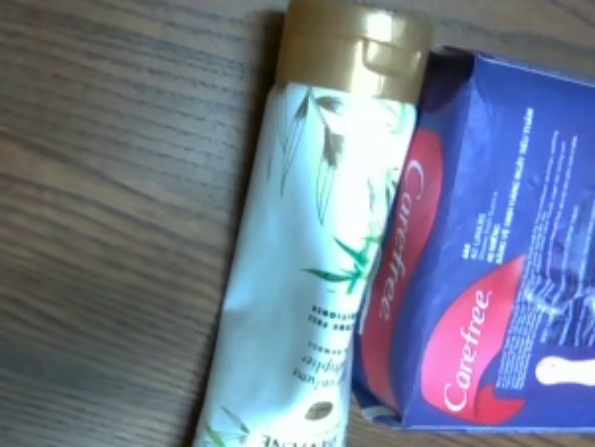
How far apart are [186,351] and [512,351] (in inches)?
4.60

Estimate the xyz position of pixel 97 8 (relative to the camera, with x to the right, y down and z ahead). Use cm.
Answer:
(-6.7, -7.1, 21.6)

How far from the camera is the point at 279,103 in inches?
7.94

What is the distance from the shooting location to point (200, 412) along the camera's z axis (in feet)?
0.804

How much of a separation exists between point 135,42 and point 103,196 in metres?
0.054

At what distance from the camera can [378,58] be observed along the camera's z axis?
0.191 metres

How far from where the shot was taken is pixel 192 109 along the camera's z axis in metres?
0.229

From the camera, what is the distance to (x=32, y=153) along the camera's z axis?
217mm

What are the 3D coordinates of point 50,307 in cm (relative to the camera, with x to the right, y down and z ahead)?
(-8.8, 3.0, 22.5)

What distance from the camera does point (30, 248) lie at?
22.1 centimetres

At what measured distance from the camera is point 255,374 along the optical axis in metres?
0.214

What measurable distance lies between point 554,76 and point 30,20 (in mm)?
169

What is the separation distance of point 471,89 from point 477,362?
0.282ft

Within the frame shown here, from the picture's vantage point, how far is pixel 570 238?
20.9cm

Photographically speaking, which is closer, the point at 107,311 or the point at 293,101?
the point at 293,101

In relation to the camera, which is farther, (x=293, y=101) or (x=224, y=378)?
(x=224, y=378)

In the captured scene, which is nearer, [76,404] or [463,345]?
[463,345]

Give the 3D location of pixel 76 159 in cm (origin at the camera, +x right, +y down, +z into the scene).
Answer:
(-7.6, -2.2, 22.1)

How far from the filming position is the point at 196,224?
0.235 m

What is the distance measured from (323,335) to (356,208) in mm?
42

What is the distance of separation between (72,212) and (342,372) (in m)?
0.109
